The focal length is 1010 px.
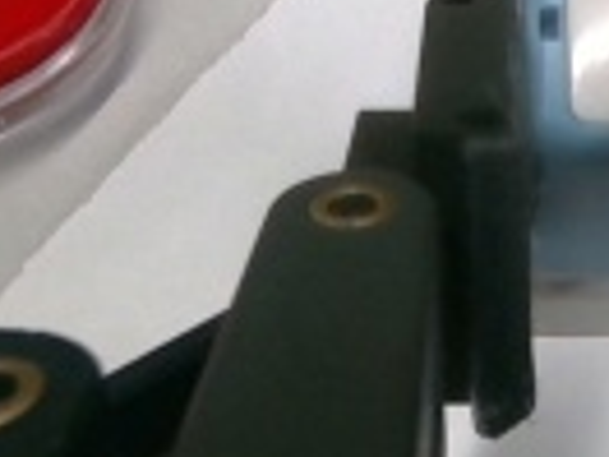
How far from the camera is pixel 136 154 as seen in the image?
0.180 meters

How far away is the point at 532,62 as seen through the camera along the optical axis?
0.288ft

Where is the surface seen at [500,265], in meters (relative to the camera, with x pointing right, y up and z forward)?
(0.016, -0.003, 0.080)

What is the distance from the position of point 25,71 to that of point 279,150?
1.68 inches

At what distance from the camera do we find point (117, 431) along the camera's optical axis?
7.0 centimetres

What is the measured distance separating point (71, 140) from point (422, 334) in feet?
0.423

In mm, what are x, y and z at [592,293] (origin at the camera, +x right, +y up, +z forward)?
(31, -7, 107)

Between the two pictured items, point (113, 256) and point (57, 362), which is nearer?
point (57, 362)

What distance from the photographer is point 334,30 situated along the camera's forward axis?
0.197 metres

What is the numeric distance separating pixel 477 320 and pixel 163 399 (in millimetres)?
25

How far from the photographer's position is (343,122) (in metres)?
0.187

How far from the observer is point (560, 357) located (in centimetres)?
16.7

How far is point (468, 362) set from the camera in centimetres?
8.4

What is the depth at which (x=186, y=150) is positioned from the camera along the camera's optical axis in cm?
18.1

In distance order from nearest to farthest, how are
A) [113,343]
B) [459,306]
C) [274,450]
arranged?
1. [274,450]
2. [459,306]
3. [113,343]

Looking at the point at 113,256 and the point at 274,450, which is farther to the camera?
the point at 113,256

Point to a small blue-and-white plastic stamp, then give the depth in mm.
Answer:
(597, 80), 85 mm
